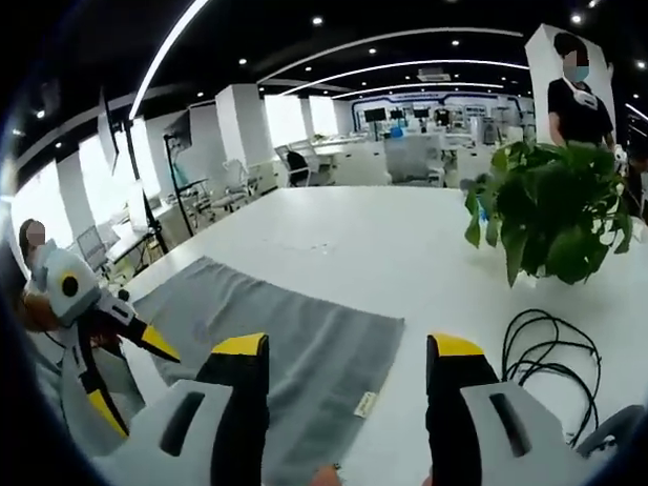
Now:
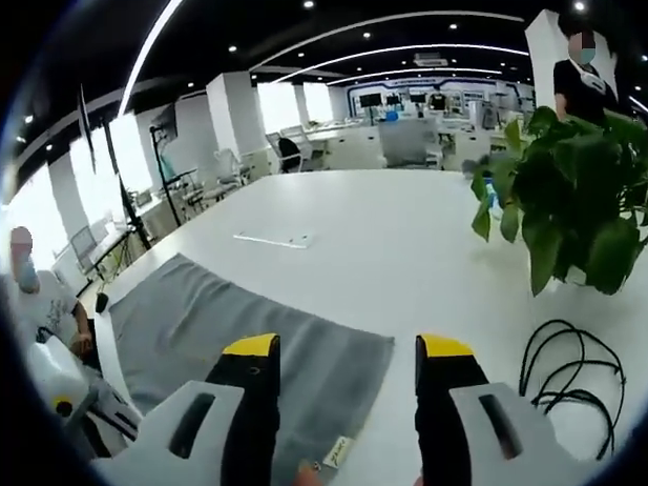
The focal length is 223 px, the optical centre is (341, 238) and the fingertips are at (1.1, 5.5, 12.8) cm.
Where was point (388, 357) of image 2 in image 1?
[400, 333]
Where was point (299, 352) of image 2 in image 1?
[329, 334]
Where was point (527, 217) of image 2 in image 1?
[503, 227]
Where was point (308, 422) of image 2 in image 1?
[339, 384]
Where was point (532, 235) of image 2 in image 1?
[507, 240]
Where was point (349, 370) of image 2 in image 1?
[369, 344]
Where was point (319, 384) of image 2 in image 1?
[347, 355]
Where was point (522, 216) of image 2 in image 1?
[500, 226]
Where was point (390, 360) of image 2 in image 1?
[401, 335]
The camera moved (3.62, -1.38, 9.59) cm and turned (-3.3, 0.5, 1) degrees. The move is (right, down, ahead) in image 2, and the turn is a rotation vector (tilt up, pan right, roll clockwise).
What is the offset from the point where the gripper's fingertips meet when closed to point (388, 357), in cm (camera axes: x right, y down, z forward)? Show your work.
Same point in image 1: (400, 333)
Lens distortion: too large to triangulate
Depth by eye ≈ 24.4 cm
Right of the camera ≈ 5.8 cm
Down from the camera ≈ 14.7 cm
Offset = (right, down, depth) - fingertips = (5.8, 14.7, 24.4) - (1.1, 5.5, 12.8) = (4.7, 9.2, 11.6) cm
Is that point where the fingertips would close? no
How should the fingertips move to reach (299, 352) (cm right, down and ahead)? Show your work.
Same point in image 1: (329, 334)
Lens distortion: too large to triangulate
Depth by eye ≈ 26.9 cm
Right of the camera ≈ -5.7 cm
Down from the camera ≈ 15.4 cm
Offset = (right, down, depth) - fingertips = (-5.7, 15.4, 26.9) - (1.1, 5.5, 12.8) = (-6.8, 9.9, 14.1) cm
Is that point where the fingertips would close? no
